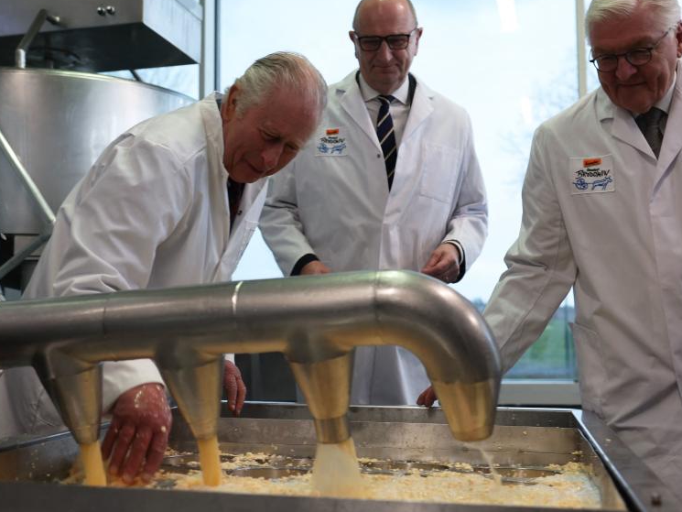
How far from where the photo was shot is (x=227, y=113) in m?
1.41

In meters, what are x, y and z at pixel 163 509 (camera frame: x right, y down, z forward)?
(-0.15, 0.21, 0.68)

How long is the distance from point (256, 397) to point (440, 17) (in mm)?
2999

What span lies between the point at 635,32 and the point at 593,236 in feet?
1.26

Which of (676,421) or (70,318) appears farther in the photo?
(676,421)

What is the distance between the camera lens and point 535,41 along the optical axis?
188 inches

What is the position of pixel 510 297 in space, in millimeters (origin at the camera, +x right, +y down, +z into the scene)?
(350, 85, 1661)

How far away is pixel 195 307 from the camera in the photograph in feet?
2.36

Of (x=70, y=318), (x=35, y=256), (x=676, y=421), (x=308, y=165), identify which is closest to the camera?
(x=70, y=318)

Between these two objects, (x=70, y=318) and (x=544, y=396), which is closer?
(x=70, y=318)

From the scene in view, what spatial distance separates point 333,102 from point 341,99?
3 centimetres

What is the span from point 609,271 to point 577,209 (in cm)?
14

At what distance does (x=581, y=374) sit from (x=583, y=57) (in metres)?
3.57

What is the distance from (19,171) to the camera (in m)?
2.71

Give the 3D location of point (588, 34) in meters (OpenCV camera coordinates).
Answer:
(0.46, -0.42, 1.51)

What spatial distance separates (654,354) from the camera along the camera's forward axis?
1.48 meters

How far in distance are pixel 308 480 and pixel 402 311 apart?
46cm

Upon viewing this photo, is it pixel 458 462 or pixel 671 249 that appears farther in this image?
pixel 671 249

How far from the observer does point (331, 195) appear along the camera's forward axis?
2240mm

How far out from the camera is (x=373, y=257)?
7.18 ft

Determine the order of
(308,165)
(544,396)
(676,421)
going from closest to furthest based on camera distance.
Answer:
1. (676,421)
2. (308,165)
3. (544,396)

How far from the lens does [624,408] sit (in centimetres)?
149

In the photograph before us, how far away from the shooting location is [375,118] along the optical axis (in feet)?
7.61
